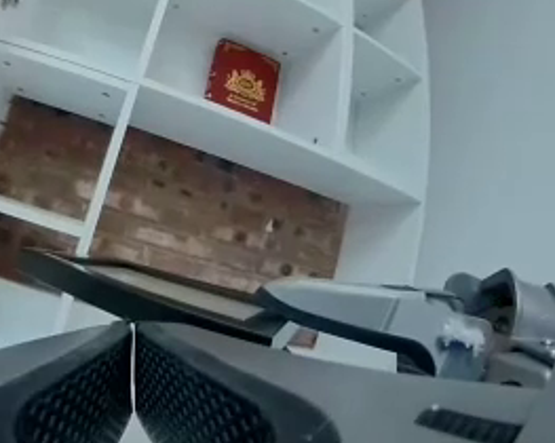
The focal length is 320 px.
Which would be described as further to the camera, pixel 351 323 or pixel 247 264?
pixel 247 264

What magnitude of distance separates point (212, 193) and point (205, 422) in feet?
2.70

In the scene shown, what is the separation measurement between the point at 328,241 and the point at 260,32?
0.67 metres

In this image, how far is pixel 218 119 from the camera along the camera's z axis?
1.879 feet

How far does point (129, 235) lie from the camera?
0.76m

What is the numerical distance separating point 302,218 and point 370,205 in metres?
0.20

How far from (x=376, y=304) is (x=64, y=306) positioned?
442 millimetres

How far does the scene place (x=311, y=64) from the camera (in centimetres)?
80.7

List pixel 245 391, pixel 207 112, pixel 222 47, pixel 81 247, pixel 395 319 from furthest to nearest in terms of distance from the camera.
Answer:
pixel 222 47
pixel 207 112
pixel 81 247
pixel 395 319
pixel 245 391

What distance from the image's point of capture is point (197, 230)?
859 millimetres

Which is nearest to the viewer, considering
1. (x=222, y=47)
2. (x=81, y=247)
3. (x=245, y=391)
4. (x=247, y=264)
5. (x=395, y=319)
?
(x=245, y=391)

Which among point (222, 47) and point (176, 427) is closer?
point (176, 427)

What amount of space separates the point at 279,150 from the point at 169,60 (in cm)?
36.9

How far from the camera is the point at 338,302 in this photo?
0.16m

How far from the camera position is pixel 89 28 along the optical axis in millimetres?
605

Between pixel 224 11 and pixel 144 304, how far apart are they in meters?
0.79

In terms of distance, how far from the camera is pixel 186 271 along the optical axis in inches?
33.31

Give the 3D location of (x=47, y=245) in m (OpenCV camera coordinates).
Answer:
(-0.540, 0.077, 0.637)

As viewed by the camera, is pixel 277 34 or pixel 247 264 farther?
pixel 247 264

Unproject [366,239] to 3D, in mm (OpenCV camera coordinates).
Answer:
(252, 52, 983)

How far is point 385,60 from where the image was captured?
0.84 meters

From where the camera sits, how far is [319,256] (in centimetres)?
109.7

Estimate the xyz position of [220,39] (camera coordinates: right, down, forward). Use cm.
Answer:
(-12.0, -48.8, 78.1)
